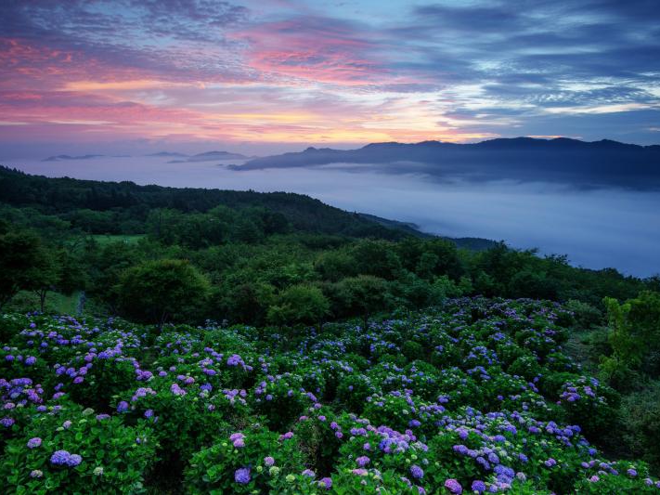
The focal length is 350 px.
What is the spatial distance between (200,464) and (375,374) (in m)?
5.97

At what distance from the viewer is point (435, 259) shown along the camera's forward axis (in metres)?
28.6

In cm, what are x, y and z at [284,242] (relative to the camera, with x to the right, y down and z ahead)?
(-750, -71, 5780)

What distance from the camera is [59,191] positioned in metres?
76.6

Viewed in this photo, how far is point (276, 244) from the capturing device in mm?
57053

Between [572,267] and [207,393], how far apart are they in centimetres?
4390

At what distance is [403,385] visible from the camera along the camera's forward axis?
9052mm

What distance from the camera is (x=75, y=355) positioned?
7.20 meters

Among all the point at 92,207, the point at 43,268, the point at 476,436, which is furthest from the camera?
the point at 92,207

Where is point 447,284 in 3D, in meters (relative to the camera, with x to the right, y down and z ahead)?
(7.41, 2.36, 22.40)

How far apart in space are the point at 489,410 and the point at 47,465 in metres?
9.34

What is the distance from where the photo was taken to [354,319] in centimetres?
2200

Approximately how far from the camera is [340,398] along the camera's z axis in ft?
29.6

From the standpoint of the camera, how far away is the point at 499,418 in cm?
709

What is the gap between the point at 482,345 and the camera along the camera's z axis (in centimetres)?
1322

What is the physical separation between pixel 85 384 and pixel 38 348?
6.66 ft

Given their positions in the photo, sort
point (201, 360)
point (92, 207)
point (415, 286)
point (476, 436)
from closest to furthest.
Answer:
1. point (476, 436)
2. point (201, 360)
3. point (415, 286)
4. point (92, 207)

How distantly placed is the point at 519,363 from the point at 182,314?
19.9m

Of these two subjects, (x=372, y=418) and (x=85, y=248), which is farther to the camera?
(x=85, y=248)

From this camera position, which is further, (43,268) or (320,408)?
(43,268)

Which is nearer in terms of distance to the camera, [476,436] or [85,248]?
[476,436]

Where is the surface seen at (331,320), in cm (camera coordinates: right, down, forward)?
(11, 497, 2383)

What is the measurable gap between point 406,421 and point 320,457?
5.71 feet
